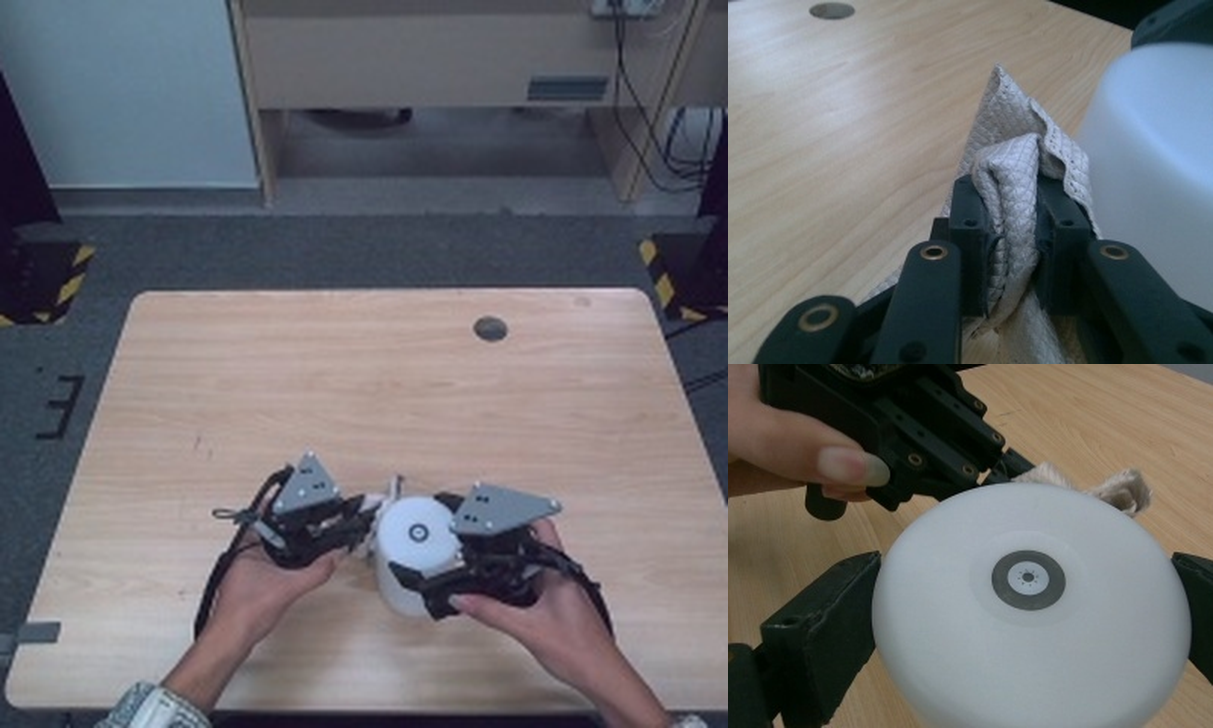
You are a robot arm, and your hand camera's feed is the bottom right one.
- less depth (the container at 1032,615 vs the cloth at 1121,490): The container.
- farther-by the spot at 785,419 vs the spot at 887,636: 5 centimetres.
- the spot at 898,548 camera range: 9 centimetres.
- the container at 1032,615 to the cloth at 1121,490 straight line: 8 centimetres.
- depth of the spot at 770,389: 13 centimetres.
- the spot at 1142,566 depth (from camera): 8 centimetres.
